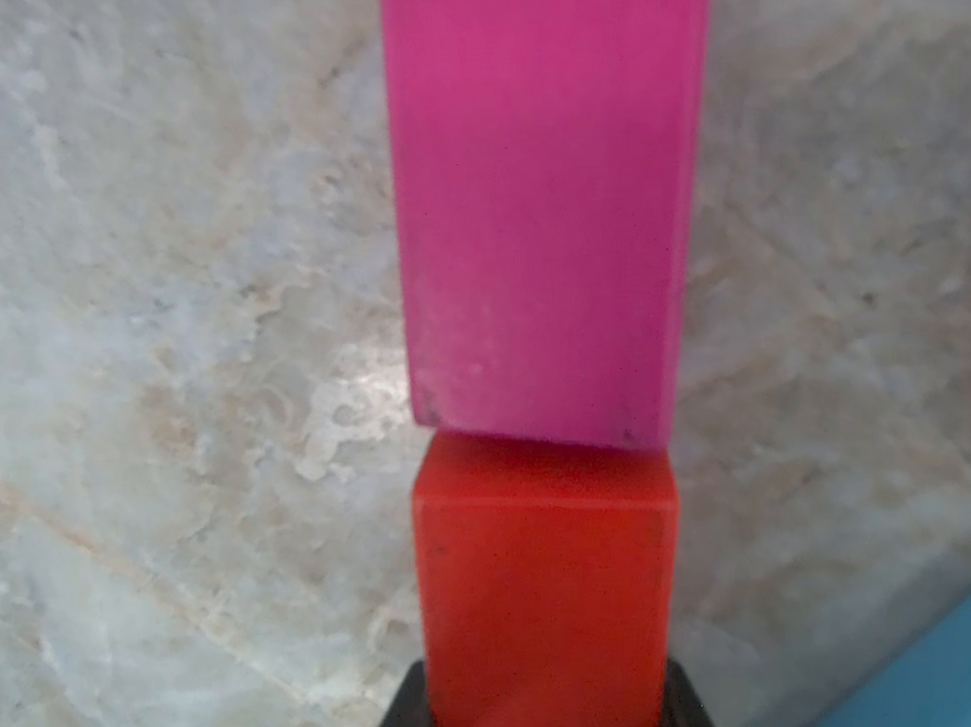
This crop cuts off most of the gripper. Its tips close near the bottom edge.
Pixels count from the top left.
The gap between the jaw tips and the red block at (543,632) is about 0.028 metres.
